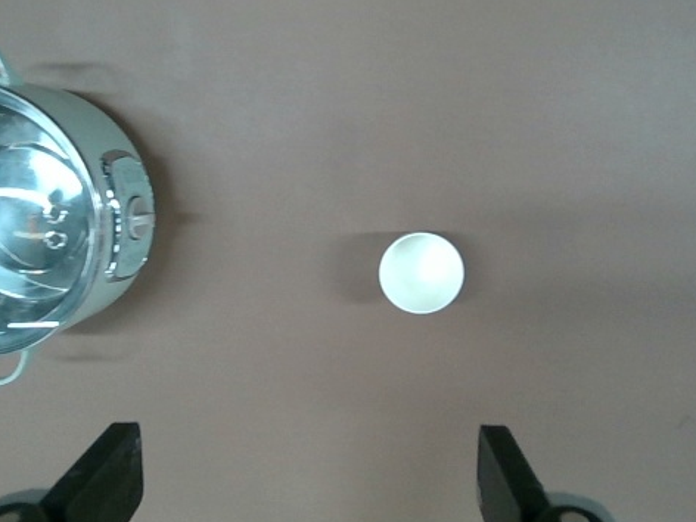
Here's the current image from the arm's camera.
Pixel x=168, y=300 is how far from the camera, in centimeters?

roughly 63.3 centimeters

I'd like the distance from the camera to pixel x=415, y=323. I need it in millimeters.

roughly 630 millimeters

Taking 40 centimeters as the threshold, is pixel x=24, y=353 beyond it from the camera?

yes

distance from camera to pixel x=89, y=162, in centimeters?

roughly 48.4 centimeters

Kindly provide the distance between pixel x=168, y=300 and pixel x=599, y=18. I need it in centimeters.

roughly 53.8 centimeters

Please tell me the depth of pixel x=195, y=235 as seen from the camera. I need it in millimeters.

roughly 618 millimeters

